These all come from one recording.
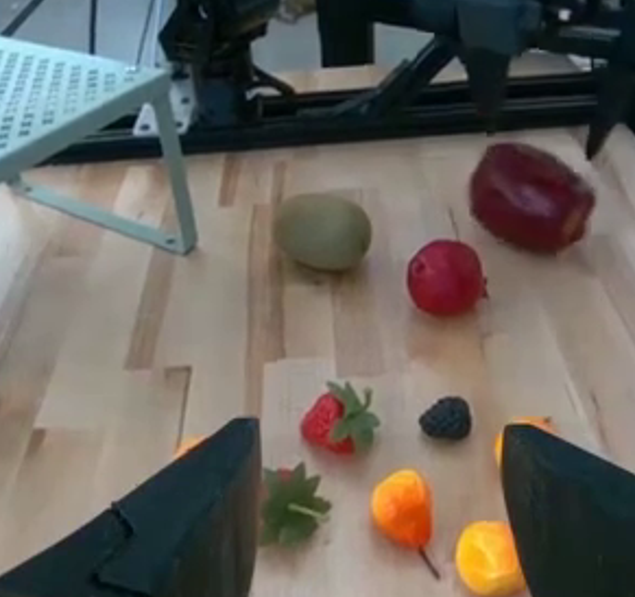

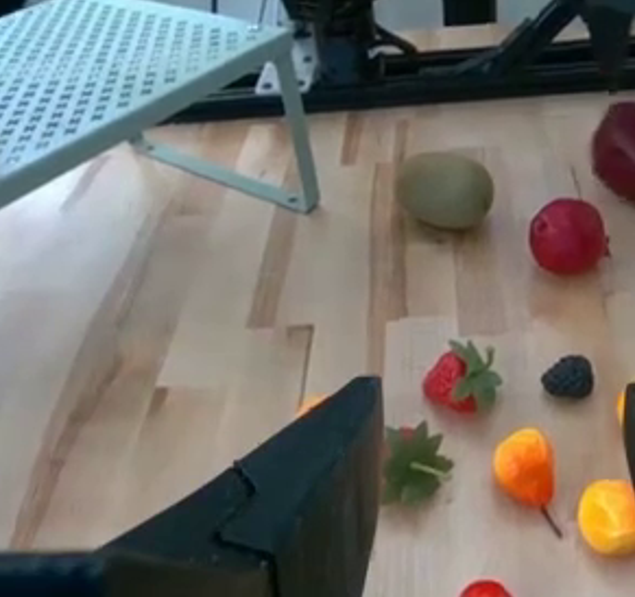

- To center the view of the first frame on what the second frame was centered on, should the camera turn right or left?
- left
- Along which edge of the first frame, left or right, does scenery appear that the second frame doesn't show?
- right
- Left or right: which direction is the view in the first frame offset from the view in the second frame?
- right
